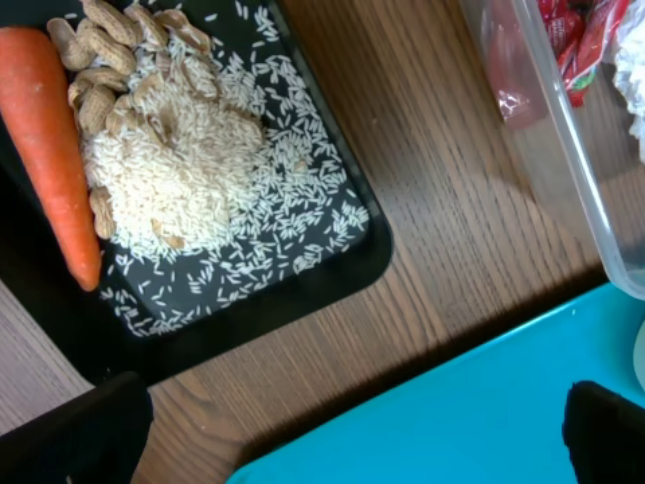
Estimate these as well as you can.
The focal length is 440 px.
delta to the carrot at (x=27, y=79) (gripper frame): left by 0.152 metres, up by 0.052 metres and forward by 0.140 metres
